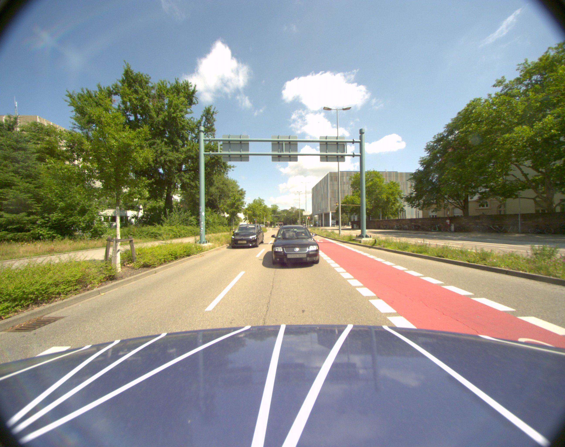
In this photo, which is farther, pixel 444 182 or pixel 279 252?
pixel 444 182

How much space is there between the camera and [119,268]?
22.0ft

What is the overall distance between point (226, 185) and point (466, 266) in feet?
117

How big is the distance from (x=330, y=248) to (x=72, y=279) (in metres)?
11.1

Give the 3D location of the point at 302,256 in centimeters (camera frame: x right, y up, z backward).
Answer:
(62, -102, -653)

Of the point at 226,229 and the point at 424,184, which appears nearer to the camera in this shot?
the point at 424,184

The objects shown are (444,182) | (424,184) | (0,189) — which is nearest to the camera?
(0,189)

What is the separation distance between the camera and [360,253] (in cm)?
991

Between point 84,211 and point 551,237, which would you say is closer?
point 84,211

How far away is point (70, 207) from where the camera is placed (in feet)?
41.2

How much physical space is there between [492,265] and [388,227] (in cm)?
4060

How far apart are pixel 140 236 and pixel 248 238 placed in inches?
416

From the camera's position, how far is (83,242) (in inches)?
479

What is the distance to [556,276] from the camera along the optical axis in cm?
443

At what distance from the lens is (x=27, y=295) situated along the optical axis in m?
3.71

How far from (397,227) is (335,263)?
38.1m

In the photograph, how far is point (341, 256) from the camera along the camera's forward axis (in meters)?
9.49

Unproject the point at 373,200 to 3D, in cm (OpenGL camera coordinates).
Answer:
(2299, 630, -5054)

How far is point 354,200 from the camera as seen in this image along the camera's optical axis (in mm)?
48653

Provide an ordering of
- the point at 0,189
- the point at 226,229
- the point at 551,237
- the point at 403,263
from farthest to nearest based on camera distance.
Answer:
the point at 226,229
the point at 551,237
the point at 0,189
the point at 403,263

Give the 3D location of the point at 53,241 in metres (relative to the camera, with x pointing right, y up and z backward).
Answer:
(-14.22, -0.98, -12.24)

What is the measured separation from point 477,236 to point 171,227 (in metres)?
31.6

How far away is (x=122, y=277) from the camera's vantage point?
6123mm
